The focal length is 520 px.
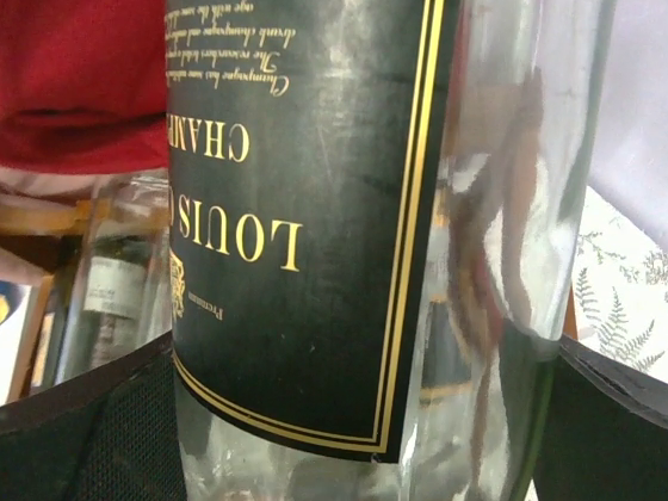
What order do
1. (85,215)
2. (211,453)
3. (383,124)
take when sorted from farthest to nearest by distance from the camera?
(85,215) > (211,453) > (383,124)

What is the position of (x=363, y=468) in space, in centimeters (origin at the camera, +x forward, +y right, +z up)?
(8.3, 0.5, -3.5)

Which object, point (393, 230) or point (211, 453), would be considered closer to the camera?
point (393, 230)

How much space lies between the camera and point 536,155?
3.10 inches

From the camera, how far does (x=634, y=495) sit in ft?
0.246

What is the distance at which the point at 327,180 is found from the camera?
68 mm

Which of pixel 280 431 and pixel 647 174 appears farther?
pixel 647 174

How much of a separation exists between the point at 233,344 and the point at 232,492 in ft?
0.113

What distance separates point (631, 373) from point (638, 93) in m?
0.365

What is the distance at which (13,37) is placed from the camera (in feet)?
0.548

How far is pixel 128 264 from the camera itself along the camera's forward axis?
1.505 feet

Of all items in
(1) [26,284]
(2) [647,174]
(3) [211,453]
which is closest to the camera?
(3) [211,453]

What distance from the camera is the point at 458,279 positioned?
0.255 ft

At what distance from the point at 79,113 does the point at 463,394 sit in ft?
0.580

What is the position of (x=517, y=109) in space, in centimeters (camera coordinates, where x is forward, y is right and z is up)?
(7.5, 2.7, 2.1)

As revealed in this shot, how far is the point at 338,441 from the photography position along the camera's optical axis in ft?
0.248

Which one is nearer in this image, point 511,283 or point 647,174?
point 511,283

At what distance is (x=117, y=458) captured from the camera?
9.0 cm

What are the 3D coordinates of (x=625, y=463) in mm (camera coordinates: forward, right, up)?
(78, 46, -34)

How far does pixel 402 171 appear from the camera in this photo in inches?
2.65

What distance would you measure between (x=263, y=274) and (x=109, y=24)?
0.156 m

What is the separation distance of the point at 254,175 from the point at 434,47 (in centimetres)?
2.9

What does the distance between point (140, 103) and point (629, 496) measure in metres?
0.211
